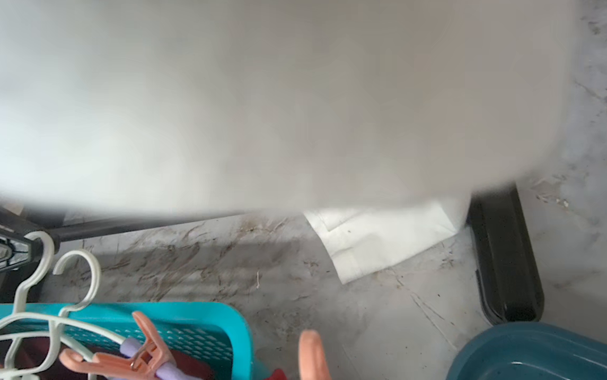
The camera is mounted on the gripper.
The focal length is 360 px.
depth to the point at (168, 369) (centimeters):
21.0
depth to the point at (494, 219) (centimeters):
25.1
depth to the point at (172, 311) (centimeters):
25.4
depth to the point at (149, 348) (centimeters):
22.0
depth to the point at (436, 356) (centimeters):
26.6
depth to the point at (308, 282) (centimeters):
33.3
